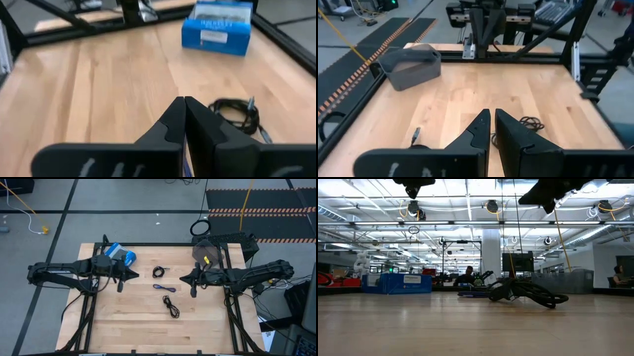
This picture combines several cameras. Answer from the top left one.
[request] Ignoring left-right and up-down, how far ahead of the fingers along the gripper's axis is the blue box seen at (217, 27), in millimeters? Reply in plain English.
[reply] The gripper's remaining advance to be level with the blue box seen at (217, 27) is 378 millimeters.
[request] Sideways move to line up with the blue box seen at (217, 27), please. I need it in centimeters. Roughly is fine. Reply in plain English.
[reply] Seen from the wrist camera, the blue box seen at (217, 27) is offset from the fingertips by 12 centimeters right.
